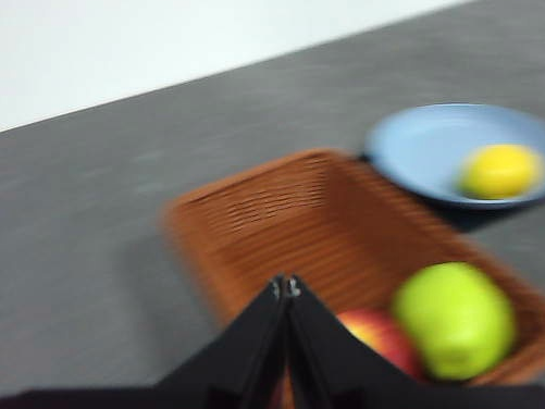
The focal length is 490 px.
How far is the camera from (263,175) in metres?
0.491

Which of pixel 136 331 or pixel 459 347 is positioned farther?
pixel 136 331

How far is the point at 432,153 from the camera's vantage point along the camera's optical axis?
22.80 inches

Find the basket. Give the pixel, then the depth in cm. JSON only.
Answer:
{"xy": [288, 225], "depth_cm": 49.8}

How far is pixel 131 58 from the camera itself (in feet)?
2.524

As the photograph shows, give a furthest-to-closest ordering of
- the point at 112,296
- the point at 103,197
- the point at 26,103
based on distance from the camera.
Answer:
the point at 26,103 → the point at 103,197 → the point at 112,296

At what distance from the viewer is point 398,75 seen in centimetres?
76.5

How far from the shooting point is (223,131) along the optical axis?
0.683 metres

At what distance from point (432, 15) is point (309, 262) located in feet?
2.327

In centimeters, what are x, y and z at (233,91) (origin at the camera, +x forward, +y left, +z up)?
(77.7, 6.2, 17.8)

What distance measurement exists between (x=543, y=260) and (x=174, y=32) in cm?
61.2

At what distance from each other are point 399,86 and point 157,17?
38.2 centimetres

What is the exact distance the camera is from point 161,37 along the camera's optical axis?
2.539 ft

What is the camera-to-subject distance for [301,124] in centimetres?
67.6

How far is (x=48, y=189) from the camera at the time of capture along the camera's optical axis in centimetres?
61.1

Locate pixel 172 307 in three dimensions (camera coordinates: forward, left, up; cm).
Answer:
(44.6, 8.9, -9.2)

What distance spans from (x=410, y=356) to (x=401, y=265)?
12.1cm

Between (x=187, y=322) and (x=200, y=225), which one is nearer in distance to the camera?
(x=187, y=322)
